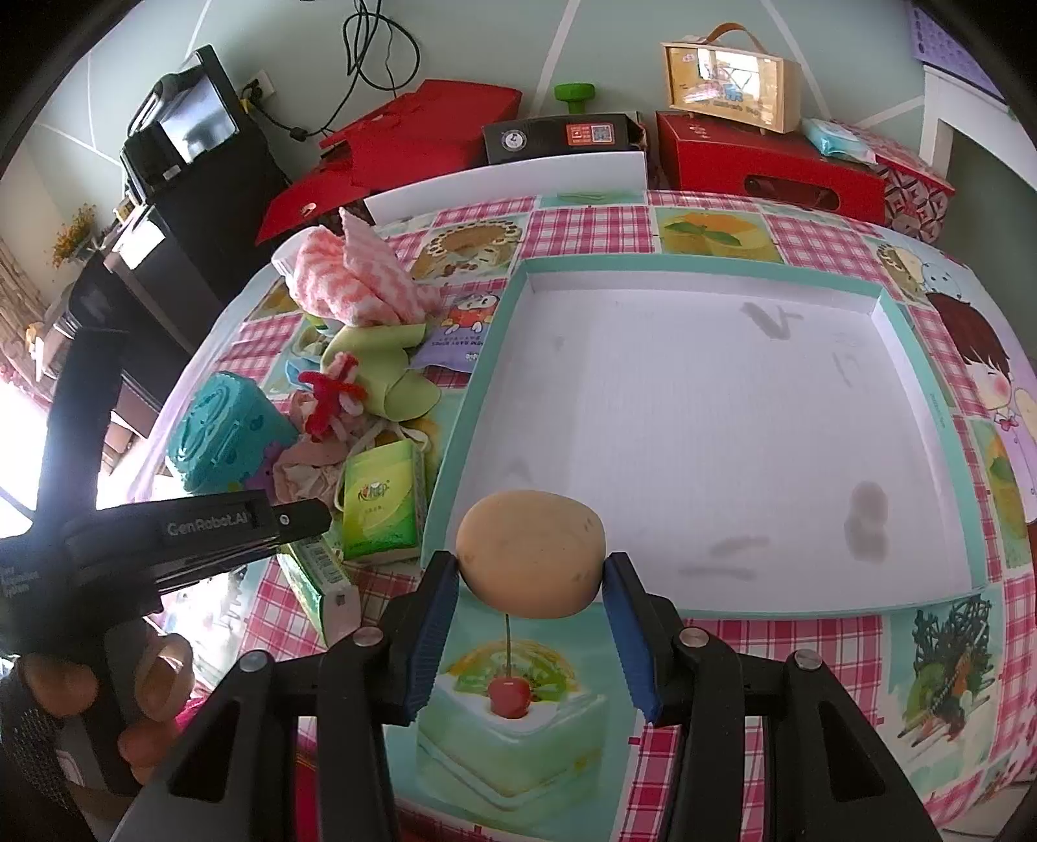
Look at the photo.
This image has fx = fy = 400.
What is the position of the tan round sponge in centimeters, measured from the camera along the axes x right, y up, z backward? Answer: 0.2, -2.7, -11.0
